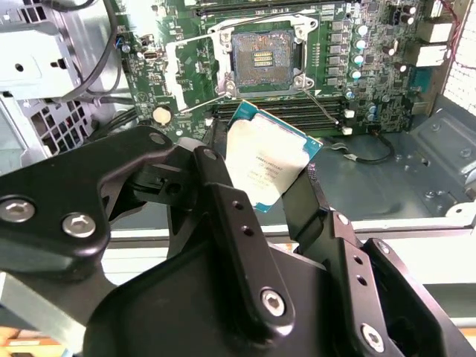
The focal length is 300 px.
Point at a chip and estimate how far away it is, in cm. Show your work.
Position in the image: (262, 55)
Edge pixels: (233, 60), (291, 58)
Size in the image = √((291 − 233)² + (60 − 58)²) = 58 px
Real size ≈ 5.7 cm
Depth = focal length × real size / size in the image = 300 × 5.7 / 58 = 29.5 cm
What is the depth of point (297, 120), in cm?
32.6
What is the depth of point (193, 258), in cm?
7.1
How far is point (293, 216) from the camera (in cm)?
14.3
